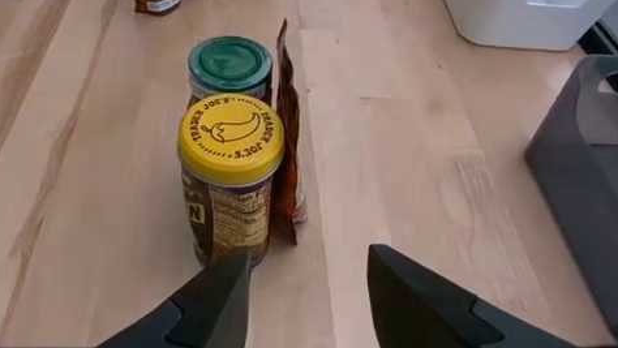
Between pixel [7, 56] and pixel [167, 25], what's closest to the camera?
pixel [7, 56]
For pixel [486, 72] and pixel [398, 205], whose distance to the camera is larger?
Pixel [486, 72] sits farther back.
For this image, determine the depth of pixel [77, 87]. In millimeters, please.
Approximately 338 millimeters.
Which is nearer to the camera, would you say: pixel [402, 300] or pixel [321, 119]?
Pixel [402, 300] sits closer.
